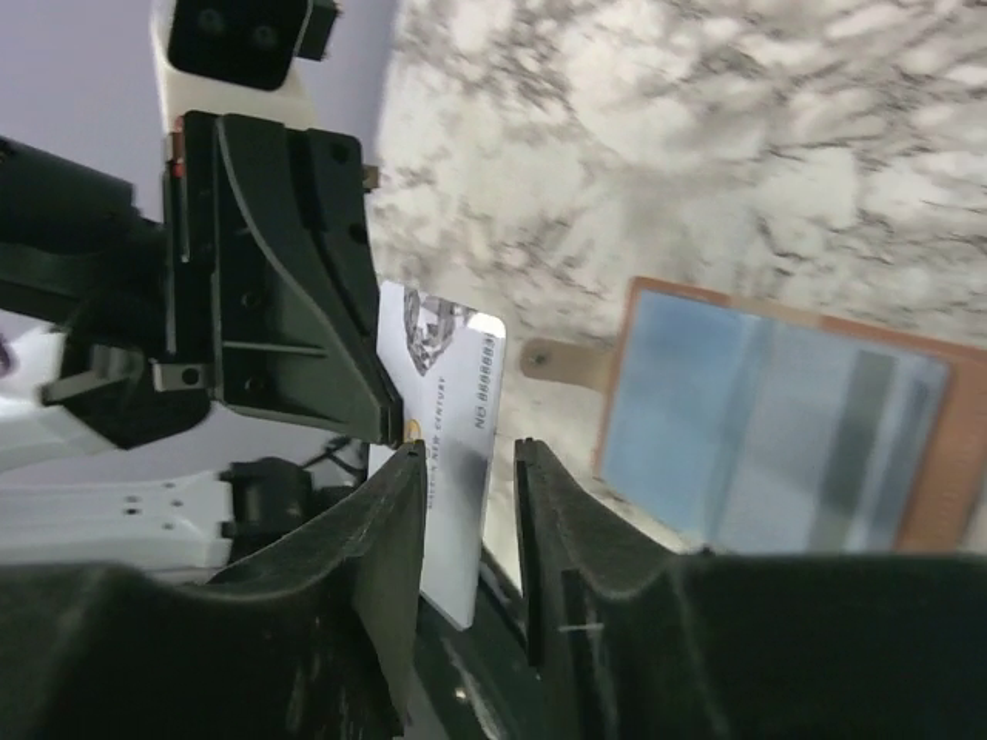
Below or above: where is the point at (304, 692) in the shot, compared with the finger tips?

below

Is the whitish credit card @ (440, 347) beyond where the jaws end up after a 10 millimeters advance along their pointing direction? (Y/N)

Y

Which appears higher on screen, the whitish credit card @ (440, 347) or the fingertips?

the whitish credit card @ (440, 347)

